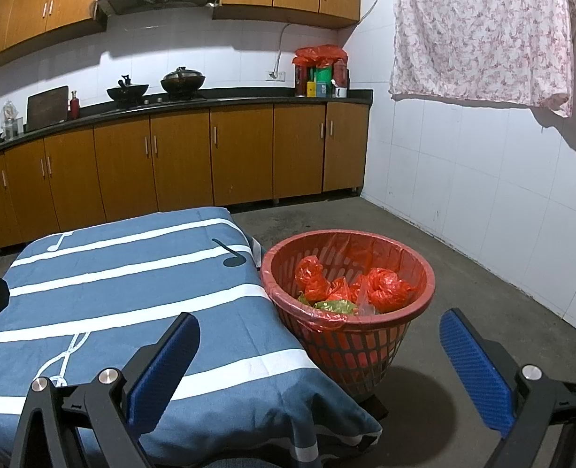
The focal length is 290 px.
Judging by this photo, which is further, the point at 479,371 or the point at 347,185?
the point at 347,185

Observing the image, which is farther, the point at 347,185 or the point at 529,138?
the point at 347,185

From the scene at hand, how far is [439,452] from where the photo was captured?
49.3 cm

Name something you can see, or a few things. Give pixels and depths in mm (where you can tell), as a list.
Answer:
- red plastic basket [408,295]
- floral cloth [481,14]: 878 mm

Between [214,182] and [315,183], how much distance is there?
0.730 m

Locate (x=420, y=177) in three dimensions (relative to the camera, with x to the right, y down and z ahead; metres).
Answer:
(0.814, -0.355, 1.637)

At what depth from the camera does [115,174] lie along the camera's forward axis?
1.534 metres

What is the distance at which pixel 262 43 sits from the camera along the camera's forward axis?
1.984 metres

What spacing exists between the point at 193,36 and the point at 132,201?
4.357ft

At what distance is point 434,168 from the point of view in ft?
4.954

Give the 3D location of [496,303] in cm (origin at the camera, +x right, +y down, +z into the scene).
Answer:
(91.0, 31.5, 100.7)

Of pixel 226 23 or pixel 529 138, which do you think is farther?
pixel 226 23

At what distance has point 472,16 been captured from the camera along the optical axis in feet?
3.062

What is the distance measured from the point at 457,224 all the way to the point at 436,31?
3.760 ft

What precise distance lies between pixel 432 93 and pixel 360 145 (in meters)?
0.762

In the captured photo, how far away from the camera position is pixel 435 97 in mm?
1363

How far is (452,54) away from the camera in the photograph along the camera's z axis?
115.2cm

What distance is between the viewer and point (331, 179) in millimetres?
2112
